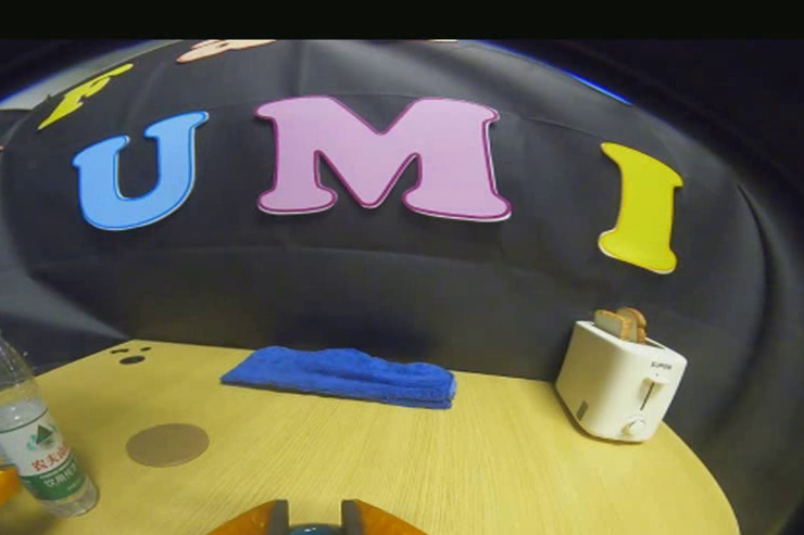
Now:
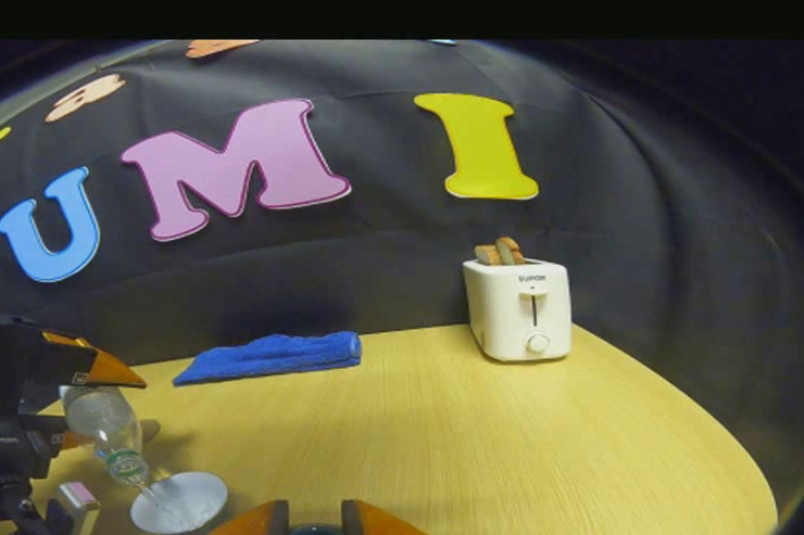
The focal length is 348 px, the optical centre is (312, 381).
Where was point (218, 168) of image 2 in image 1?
[371, 150]
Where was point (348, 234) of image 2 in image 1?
[485, 262]
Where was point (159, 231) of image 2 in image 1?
[268, 201]
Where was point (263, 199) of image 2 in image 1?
[409, 197]
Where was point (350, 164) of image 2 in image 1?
[517, 189]
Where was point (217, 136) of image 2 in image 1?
[381, 116]
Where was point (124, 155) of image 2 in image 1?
[260, 109]
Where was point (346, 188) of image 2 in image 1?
[505, 212]
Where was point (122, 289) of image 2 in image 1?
[202, 255]
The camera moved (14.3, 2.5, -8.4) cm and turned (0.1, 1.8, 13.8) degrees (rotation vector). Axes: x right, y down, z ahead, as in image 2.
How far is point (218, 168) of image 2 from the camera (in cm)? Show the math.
In image 1: (371, 150)
Lens distortion: too large to triangulate
Estimated depth ≈ 50.8 cm
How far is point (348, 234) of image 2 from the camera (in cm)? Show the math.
In image 1: (485, 262)
Lens distortion: too large to triangulate
Estimated depth ≈ 58.4 cm
